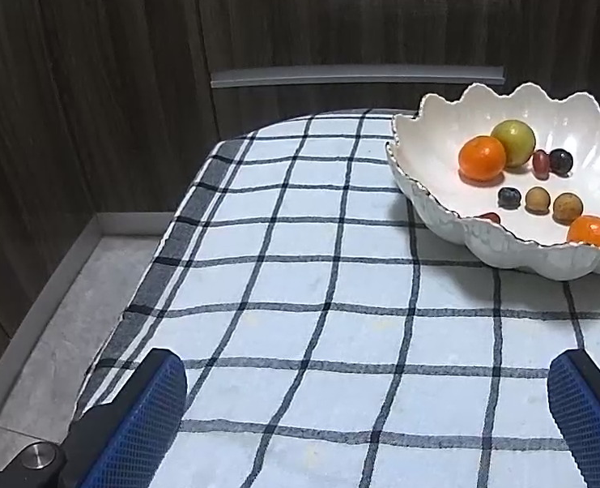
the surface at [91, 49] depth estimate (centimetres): 93
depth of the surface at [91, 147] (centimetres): 109
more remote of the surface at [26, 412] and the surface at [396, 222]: surface at [26, 412]
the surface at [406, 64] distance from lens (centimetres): 88
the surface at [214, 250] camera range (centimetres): 41
